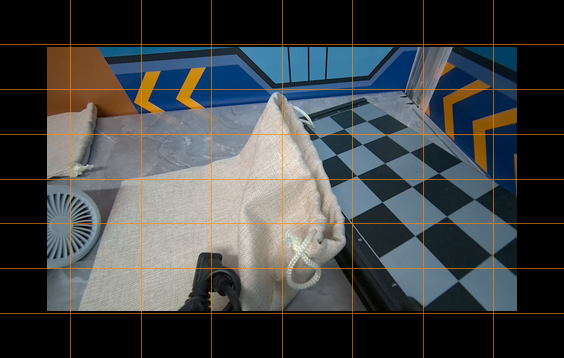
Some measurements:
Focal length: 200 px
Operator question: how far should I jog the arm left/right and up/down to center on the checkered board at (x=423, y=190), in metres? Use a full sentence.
Relative to where the gripper currently aims, the checkered board at (x=423, y=190) lies 0.111 meters to the right and 0.010 meters up.
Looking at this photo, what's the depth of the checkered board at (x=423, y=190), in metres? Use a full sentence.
The distance between the camera and the checkered board at (x=423, y=190) comes out to 0.182 meters.
